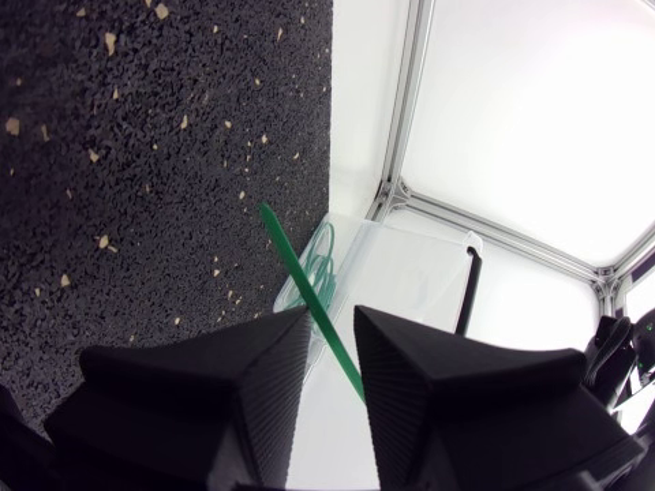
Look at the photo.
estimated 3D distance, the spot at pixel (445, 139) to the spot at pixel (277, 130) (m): 0.566
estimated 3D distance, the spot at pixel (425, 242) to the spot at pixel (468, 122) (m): 0.412
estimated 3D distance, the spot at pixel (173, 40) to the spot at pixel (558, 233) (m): 0.889
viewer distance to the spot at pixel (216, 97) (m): 0.122
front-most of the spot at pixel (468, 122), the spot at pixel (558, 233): spot at pixel (468, 122)
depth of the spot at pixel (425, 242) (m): 0.321
